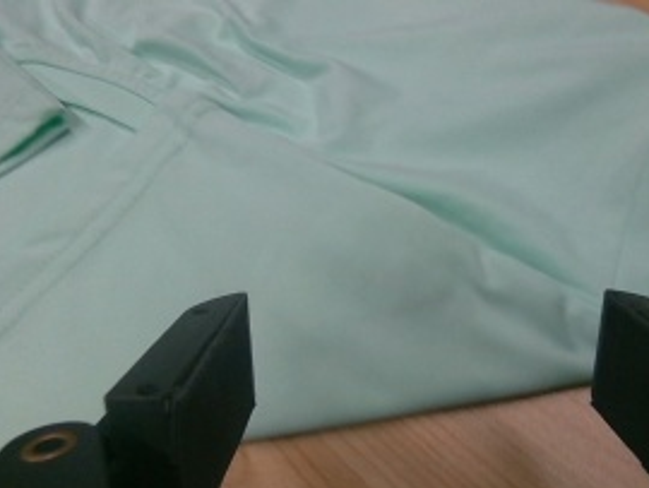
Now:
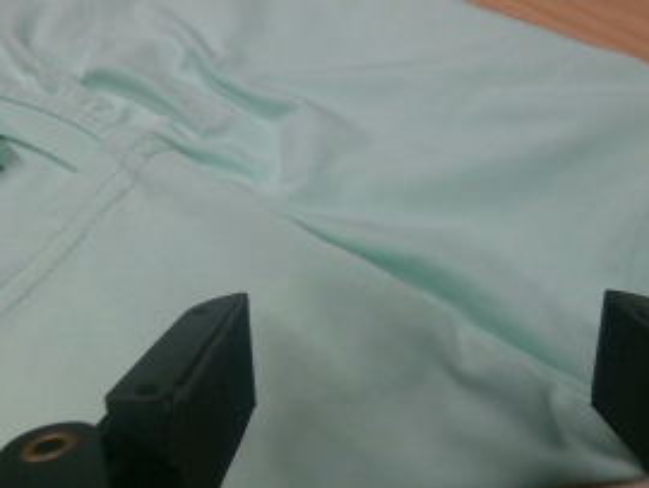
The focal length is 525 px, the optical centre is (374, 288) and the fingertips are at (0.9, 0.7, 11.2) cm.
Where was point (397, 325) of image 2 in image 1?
[428, 251]
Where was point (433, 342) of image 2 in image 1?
[460, 264]
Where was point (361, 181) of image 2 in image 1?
[391, 133]
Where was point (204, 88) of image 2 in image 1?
[242, 54]
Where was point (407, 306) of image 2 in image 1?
[437, 236]
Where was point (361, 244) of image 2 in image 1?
[396, 184]
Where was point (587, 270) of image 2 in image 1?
[595, 202]
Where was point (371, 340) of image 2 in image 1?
[406, 268]
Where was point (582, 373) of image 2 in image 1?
[591, 296]
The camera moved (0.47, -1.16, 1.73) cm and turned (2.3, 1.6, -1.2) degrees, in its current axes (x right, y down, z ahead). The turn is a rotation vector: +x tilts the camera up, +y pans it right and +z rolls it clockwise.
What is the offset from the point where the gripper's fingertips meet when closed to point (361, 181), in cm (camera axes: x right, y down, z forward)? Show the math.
Match in image 1: (391, 133)
Lens distortion: small
Without the rotation = (391, 133) rotated by (-2.3, -1.6, 1.2) degrees = (379, 156)
Parallax in y = 156 − 181 = -25 px
Pixels from centre = 156 − 288 = -132 px
Depth = (focal length × move down − pixels from centre × move ahead) / parallax = (525 × (-1.16) − (-132) × 1.73) / (-25) = (-609 − (-228.36)) / (-25) = -380.64 / (-25) = 15.2 cm
Right of the camera = (x − centre x) × depth / focal length = (361 − 374) × 15.2 / 525 = -0.4 cm
Down from the camera = (y − centre y) × depth / focal length = (181 − 288) × 15.2 / 525 = -3.1 cm
From the fingertips = (right, down, depth) − fingertips = (-0.4, -3.1, 15.2) − (0.9, 0.7, 11.2) = (-1.3, -3.8, 4.0) cm
Between the fingers? no
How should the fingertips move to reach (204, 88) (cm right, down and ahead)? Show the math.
Match in image 1: (242, 54)
Lens distortion: small
Without the rotation = (242, 54) rotated by (-2.3, -1.6, 1.2) degrees = (233, 74)
Parallax in x = 233 − 204 = 29 px
Pixels from centre = 233 − 374 = -141 px
Depth = (focal length × move right − pixels from centre × move ahead) / parallax = (525 × 0.47 − (-141) × 1.73) / 29 = (246.75 − (-243.93)) / 29 = 490.68 / 29 = 16.9 cm
Right of the camera = (x − centre x) × depth / focal length = (204 − 374) × 16.9 / 525 = -5.5 cm
Down from the camera = (y − centre y) × depth / focal length = (88 − 288) × 16.9 / 525 = -6.4 cm
From the fingertips = (right, down, depth) − fingertips = (-5.5, -6.4, 16.9) − (0.9, 0.7, 11.2) = (-6.4, -7.1, 5.7) cm
Between the fingers? no
